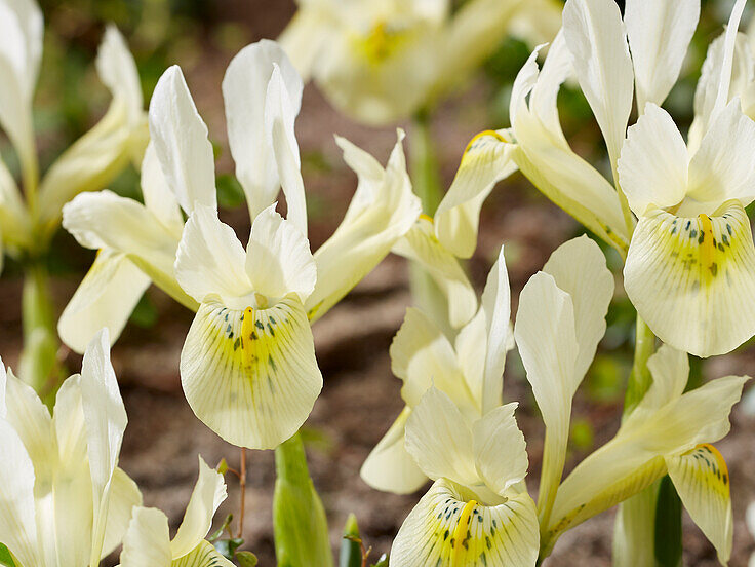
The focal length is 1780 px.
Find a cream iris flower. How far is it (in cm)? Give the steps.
Pixel: (212, 261)
Endpoints: (226, 437), (249, 47)
Apparent size = sqrt((249 - 226)^2 + (437 - 47)^2) = 391 px
Physical size ≈ 6.9 cm
Distance = focal length * physical size / apparent size = 1780 * 6.9 / 391 = 31.4 cm
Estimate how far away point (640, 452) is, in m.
0.312
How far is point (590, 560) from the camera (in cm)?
46.5
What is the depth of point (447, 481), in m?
0.304
